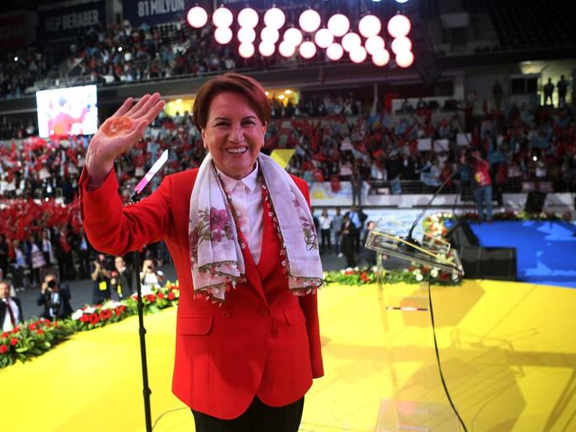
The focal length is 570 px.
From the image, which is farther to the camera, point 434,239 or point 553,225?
point 553,225

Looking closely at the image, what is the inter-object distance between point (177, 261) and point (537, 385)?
3.39m

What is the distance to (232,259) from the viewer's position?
5.19 ft

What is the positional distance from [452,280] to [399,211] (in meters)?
8.07

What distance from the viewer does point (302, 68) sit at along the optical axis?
18.6 meters

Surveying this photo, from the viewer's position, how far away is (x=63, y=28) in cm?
2772

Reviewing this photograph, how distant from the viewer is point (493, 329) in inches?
216

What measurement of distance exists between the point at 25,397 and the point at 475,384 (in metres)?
3.36

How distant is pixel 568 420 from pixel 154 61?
2079 centimetres

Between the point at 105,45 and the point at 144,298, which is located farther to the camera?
the point at 105,45

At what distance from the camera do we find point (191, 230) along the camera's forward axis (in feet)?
5.46

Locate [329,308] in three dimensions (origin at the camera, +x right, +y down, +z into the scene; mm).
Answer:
(463, 1042, 6382)

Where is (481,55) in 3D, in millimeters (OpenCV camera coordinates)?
(6051, -5018, 18002)

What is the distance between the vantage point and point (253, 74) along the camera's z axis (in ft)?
63.5

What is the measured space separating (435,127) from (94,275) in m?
12.3

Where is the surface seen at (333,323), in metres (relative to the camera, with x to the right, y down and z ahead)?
(0.47, 1.10, 5.83)

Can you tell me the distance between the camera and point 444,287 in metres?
7.13

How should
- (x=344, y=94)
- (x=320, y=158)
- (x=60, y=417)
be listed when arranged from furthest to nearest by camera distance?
(x=344, y=94)
(x=320, y=158)
(x=60, y=417)

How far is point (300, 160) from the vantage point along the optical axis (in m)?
17.1

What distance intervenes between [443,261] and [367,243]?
1.48ft

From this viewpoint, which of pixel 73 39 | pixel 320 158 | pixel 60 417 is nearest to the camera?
pixel 60 417

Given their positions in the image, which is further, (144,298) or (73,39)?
(73,39)

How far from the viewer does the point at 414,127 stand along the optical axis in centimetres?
1729
